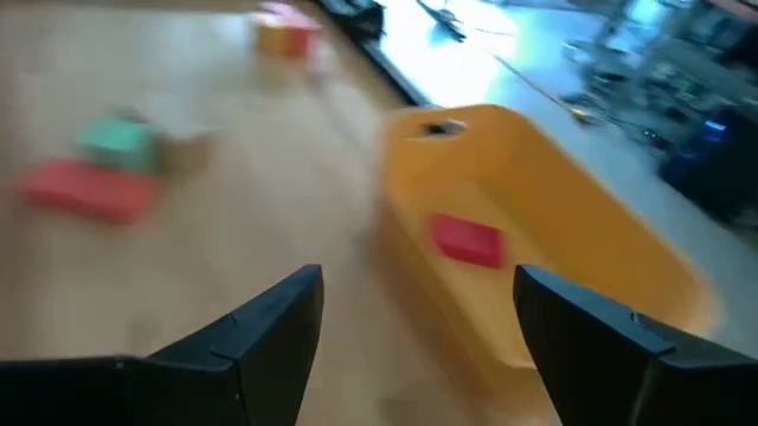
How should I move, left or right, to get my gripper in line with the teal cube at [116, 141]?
Left
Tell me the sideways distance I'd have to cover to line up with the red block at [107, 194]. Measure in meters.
0.183 m left
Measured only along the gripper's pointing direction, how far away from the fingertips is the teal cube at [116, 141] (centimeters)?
About 14.7 cm
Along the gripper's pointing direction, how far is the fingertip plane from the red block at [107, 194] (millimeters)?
About 127 mm
